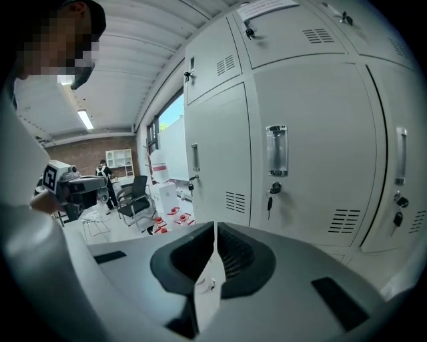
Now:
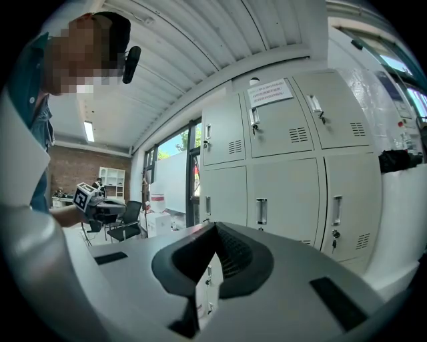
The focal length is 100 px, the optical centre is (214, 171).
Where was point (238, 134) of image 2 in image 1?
[229, 50]
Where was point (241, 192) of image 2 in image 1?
[239, 124]
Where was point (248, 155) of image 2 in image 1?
[245, 67]
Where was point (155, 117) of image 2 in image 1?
[148, 86]
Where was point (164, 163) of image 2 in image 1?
[165, 133]
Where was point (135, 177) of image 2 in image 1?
[141, 153]
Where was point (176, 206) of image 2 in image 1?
[181, 176]
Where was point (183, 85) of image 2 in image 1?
[172, 43]
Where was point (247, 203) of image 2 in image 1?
[250, 137]
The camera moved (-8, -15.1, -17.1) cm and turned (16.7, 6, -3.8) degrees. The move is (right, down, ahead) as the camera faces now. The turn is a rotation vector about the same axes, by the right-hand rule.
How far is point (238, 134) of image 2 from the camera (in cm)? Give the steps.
In image 1: (229, 50)
Lens distortion: too large to triangulate
Depth by eye ≈ 51.6 cm
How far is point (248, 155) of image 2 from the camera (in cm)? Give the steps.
In image 1: (245, 67)
Lens distortion: too large to triangulate
Depth by eye ≈ 47.3 cm
